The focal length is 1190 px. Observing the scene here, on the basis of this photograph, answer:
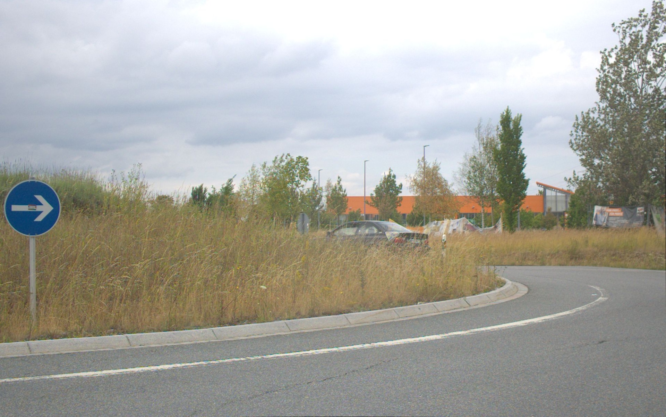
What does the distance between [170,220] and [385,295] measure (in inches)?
225

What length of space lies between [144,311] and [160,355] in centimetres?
157

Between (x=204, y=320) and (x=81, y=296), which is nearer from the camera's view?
(x=204, y=320)

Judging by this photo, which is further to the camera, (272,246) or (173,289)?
(272,246)

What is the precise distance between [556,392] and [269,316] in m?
4.85

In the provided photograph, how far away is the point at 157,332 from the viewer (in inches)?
479

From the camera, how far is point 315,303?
14113mm

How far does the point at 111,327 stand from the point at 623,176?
41290 mm

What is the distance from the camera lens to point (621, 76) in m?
53.3

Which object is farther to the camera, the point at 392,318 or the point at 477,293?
the point at 477,293

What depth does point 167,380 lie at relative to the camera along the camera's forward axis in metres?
9.54

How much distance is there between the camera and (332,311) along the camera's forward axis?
14.0 m

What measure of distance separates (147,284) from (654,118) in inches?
1613

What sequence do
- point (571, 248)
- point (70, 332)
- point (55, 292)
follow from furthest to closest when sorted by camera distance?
point (571, 248), point (55, 292), point (70, 332)

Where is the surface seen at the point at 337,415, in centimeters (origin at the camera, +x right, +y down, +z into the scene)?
(4, 142, 808)

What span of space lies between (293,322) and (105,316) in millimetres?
2020

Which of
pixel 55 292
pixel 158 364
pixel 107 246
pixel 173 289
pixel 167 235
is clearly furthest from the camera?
pixel 167 235

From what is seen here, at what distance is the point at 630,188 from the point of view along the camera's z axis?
5255 cm

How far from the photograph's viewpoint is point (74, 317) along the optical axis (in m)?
12.4

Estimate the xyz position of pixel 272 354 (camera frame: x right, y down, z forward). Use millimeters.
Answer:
(-547, 1389, 11092)

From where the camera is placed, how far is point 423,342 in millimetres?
12094

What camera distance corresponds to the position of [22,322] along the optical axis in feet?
39.4

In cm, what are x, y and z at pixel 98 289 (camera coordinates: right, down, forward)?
(-286, 105, 1462)
